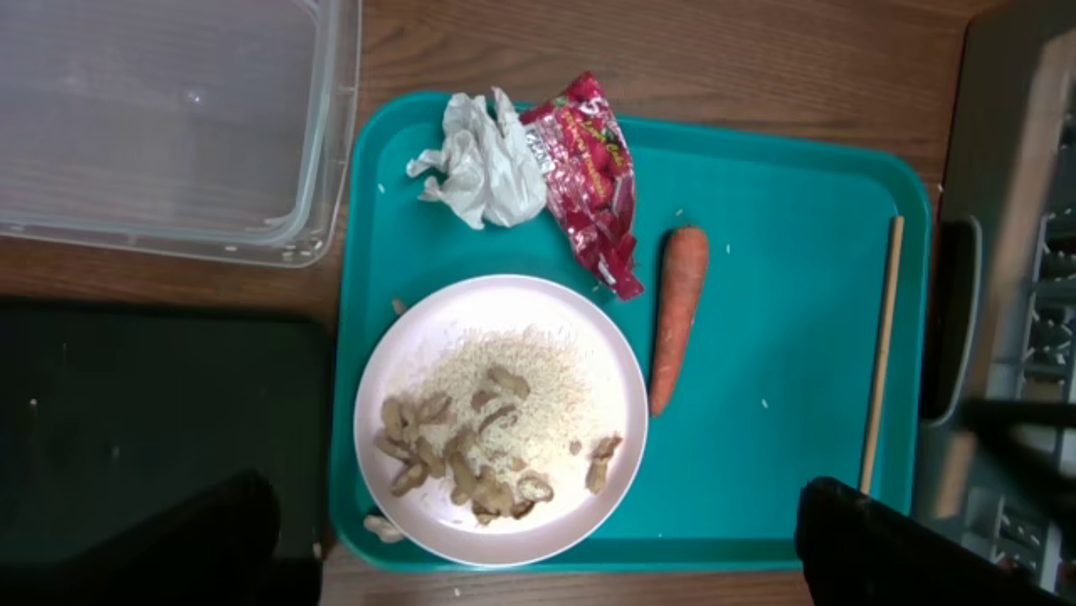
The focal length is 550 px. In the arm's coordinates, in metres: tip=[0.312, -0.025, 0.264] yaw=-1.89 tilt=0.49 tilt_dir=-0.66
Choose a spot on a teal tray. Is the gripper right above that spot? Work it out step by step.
Teal tray: pixel (794, 202)
Going straight down, the gripper lands at: (467, 357)
Offset right in the picture ≈ 0.237 m
Offset up in the picture ≈ 0.110 m
Picture right, in the arm's axes = (cos(yaw), sin(yaw)) = (cos(-1.89), sin(-1.89)) = (-0.314, -0.949)
Picture up, in the arm's axes = (-sin(yaw), cos(yaw)) = (0.949, -0.314)
Move = offset right × picture right + offset up × picture up = 0.237 × (-0.314, -0.949) + 0.110 × (0.949, -0.314) = (0.030, -0.259) m
Goal = tip + move = (0.312, -0.025) + (0.030, -0.259) = (0.342, -0.284) m
Length of the move = √(0.030² + (-0.259)²) = 0.261 m
Lined up (within 0.02 m)? 0.261 ≥ 0.02, so no
